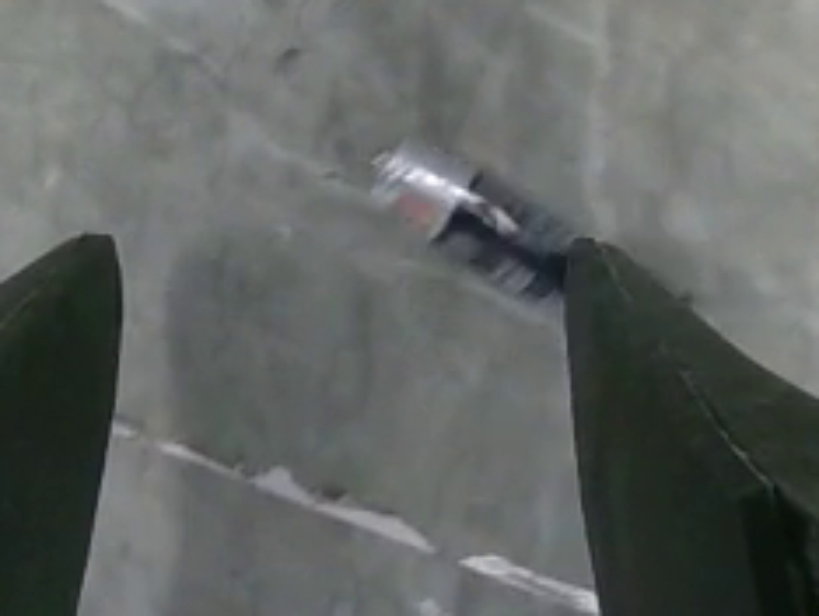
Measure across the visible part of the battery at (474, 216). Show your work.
Real size ≈ 1.1 cm
Edge pixels: (449, 254), (500, 178)
Apparent size = √((500 - 449)² + (254 - 178)²) = 92 px
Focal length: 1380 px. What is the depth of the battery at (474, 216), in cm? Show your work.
Distance from the camera = focal length · real size / apparent size = 1380 · 1.1 / 92 = 16.5 cm
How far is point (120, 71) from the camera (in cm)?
16.7
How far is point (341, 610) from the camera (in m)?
0.175
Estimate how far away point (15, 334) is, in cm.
11.4
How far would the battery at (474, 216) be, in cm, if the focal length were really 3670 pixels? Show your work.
Distance from the camera = focal length · real size / apparent size = 3670 · 1.1 / 92 = 43.9 cm
